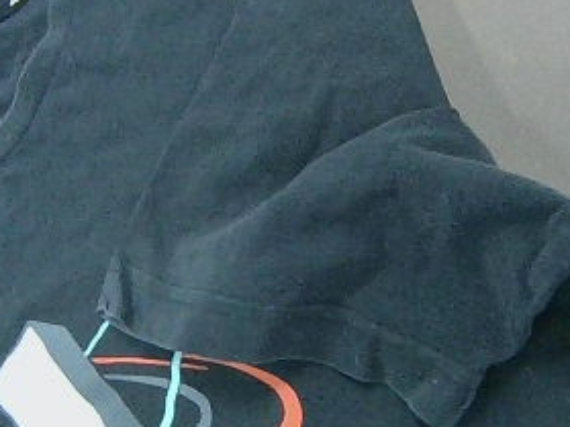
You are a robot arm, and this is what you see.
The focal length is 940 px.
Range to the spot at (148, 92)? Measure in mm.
421 millimetres
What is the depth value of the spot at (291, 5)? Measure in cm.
39 centimetres
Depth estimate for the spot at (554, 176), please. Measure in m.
0.32 metres
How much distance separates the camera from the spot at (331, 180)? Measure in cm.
33 centimetres
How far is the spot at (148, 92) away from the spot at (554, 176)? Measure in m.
0.19 metres
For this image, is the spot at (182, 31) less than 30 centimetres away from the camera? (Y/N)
N
